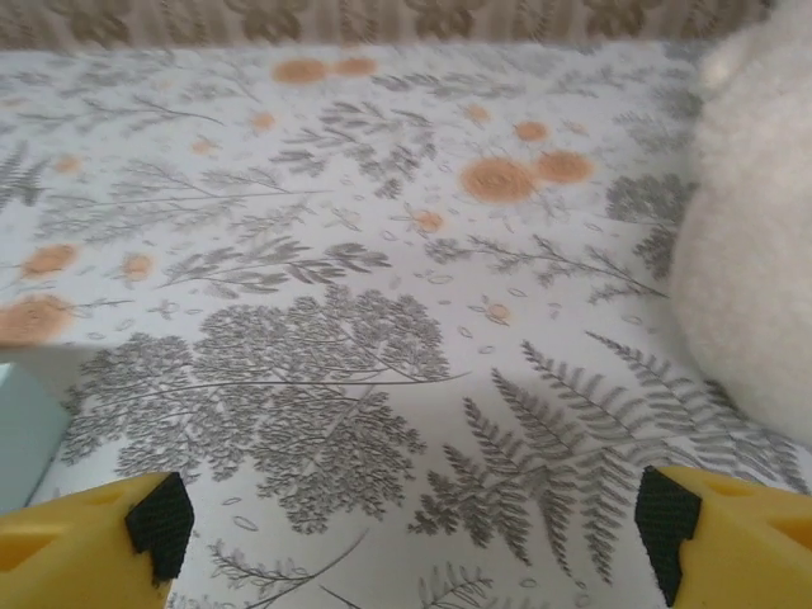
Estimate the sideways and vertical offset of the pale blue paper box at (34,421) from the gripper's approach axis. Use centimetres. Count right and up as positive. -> [-13.1, -3.8]
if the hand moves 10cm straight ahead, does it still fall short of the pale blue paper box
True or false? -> False.
